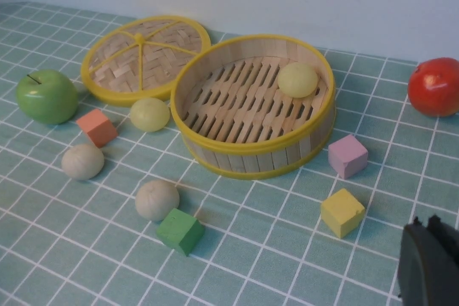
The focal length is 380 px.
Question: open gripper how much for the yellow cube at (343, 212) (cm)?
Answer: 4.6

